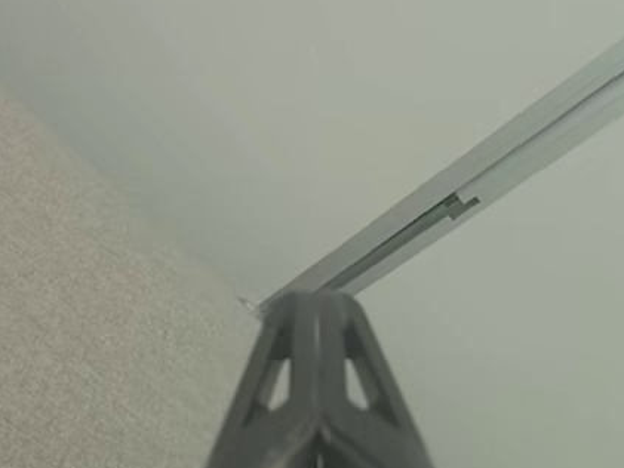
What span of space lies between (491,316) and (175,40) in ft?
1.52

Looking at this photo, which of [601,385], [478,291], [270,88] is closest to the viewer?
[270,88]

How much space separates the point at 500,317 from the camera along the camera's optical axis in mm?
840

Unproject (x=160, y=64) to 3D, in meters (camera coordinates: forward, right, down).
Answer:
(0.676, -0.137, -0.156)

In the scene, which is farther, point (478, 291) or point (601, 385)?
point (601, 385)

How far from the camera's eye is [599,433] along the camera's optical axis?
36.69 inches

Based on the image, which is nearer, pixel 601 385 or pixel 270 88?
pixel 270 88

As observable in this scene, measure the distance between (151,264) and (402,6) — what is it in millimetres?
386

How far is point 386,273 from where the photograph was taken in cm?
80.7

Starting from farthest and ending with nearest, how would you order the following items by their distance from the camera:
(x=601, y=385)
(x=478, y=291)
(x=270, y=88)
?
(x=601, y=385)
(x=478, y=291)
(x=270, y=88)

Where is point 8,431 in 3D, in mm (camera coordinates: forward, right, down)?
(239, -100, 66)

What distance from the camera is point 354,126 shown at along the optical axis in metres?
0.72

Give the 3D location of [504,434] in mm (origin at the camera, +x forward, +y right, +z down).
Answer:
(923, 252, 261)

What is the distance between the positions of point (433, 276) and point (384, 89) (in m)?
0.23

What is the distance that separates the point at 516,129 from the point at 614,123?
0.342ft

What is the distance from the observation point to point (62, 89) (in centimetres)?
68.0

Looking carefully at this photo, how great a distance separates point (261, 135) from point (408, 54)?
16.0 cm

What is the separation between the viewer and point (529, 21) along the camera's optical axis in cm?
68.1

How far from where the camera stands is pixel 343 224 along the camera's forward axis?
30.21 inches

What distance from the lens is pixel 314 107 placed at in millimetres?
705

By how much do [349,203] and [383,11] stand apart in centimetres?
19.5

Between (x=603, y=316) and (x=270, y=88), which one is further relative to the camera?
(x=603, y=316)

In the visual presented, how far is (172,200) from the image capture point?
739 millimetres
